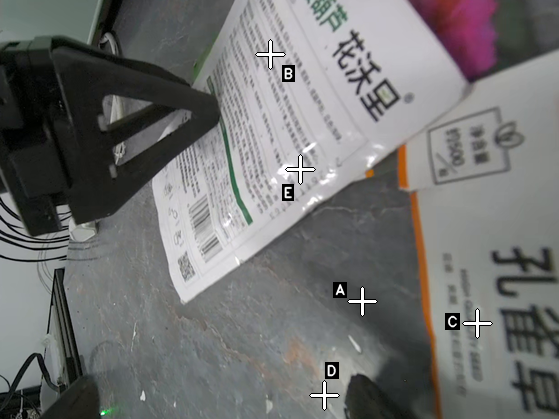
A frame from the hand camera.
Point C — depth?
0.086 metres.

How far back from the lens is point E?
0.124 metres.

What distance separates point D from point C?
0.055 metres.

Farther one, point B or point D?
Point B.

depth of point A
0.105 metres.

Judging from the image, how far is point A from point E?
0.050 metres.

